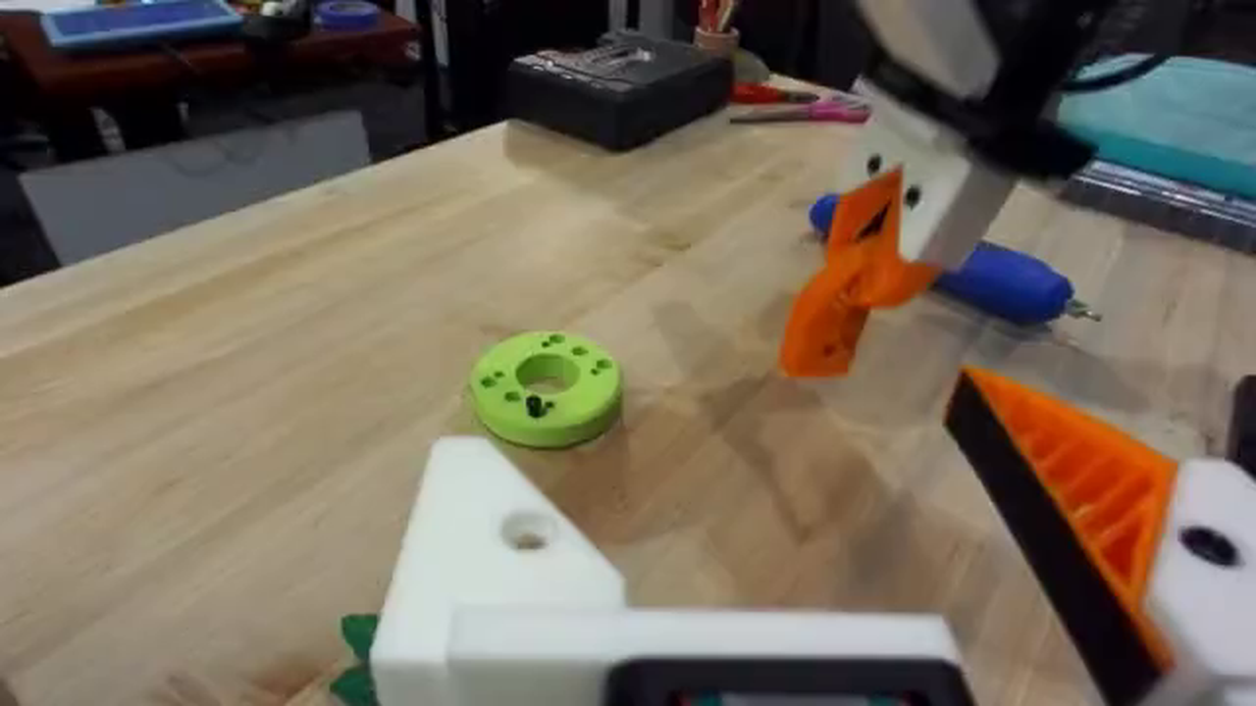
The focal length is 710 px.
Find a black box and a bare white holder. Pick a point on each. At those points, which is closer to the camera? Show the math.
Black box: pixel (619, 89), depth: about 72.1 cm
Bare white holder: pixel (499, 559), depth: about 10.1 cm
Compare the depths: 10.1 < 72.1
Closer to the camera: bare white holder
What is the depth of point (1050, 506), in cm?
12.6
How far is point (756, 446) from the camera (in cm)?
41.2
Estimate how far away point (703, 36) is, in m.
0.940
